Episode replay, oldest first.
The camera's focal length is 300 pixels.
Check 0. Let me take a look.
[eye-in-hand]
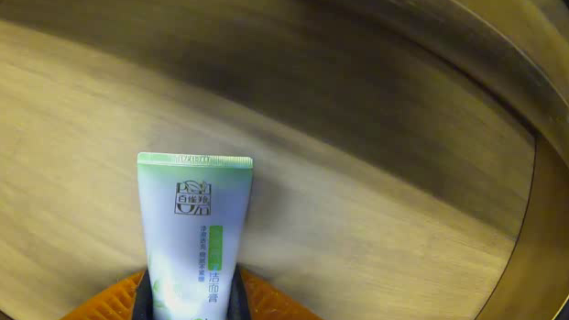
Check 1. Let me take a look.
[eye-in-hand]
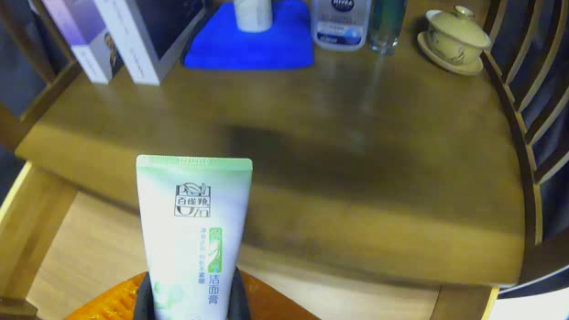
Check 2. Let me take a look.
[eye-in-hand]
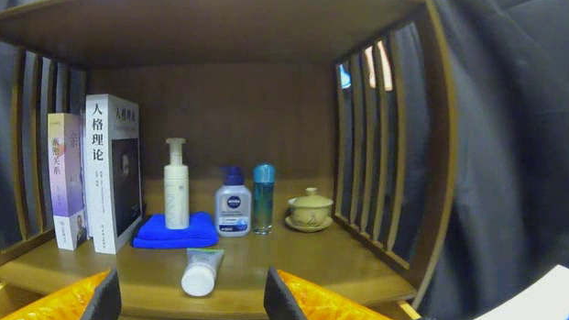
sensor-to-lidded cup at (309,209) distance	52.0 cm.
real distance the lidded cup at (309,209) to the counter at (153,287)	30.2 cm.
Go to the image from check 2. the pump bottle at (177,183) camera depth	47.7 cm.
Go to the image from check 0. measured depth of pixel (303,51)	16.6 cm.
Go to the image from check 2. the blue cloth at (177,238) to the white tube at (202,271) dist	16.0 cm.
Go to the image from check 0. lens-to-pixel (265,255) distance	14.9 cm.
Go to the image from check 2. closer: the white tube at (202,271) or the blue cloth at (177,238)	The white tube.
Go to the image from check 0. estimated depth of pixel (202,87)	15.0 cm.
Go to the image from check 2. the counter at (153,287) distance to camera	29.7 cm.
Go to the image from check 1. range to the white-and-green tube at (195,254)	10.6 cm.
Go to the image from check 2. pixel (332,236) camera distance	51.1 cm.
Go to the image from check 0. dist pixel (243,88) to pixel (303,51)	4.6 cm.
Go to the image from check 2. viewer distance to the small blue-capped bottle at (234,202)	48.9 cm.
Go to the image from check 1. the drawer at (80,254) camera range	28.4 cm.
